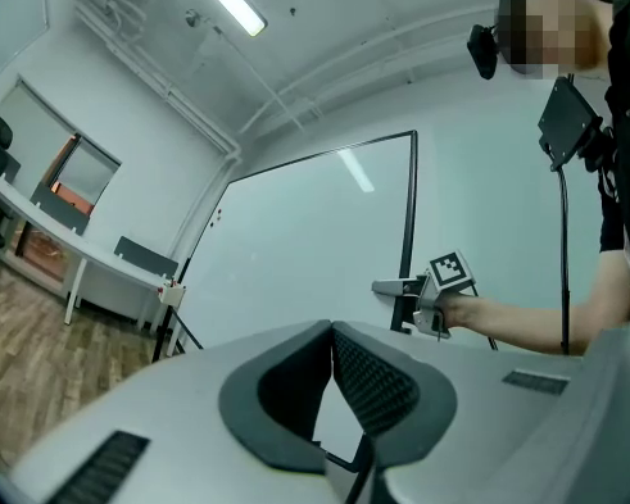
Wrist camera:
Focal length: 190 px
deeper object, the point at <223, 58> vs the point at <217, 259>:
The point at <223, 58>
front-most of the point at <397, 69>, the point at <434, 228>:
The point at <434, 228>
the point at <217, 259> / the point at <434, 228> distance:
1.0 meters
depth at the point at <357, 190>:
0.6 meters
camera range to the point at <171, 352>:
1.8 meters
